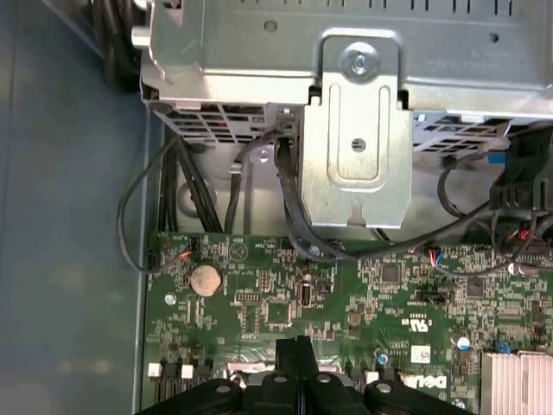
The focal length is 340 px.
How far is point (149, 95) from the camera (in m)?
0.15
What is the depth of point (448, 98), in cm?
15.2
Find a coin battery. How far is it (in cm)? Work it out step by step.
Location: (206, 277)
Edge pixels: (194, 269), (216, 291)
Apparent span = √((216 − 194)² + (291 − 269)²) = 31 px
True span ≈ 2.0 cm
Depth = focal length × true span ÷ apparent span = 340 × 2.0 ÷ 31 = 21.9 cm
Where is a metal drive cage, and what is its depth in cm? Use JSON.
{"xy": [354, 130], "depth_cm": 14.9}
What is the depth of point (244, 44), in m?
0.15
